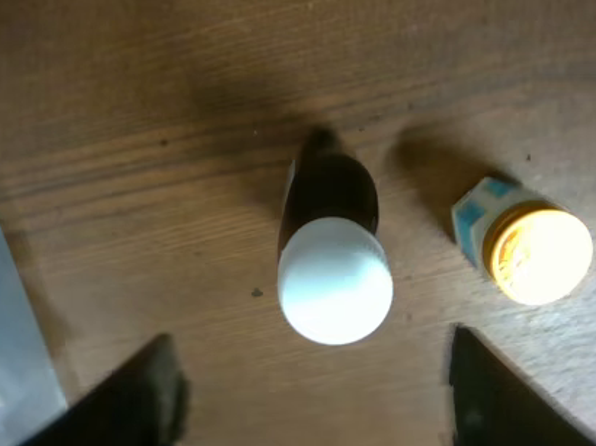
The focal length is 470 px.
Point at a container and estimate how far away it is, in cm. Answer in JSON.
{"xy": [522, 238], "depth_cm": 18.0}
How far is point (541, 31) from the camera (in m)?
0.209
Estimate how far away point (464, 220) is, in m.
0.210
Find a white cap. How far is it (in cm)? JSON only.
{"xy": [335, 276], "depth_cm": 11.9}
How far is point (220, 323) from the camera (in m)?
0.248
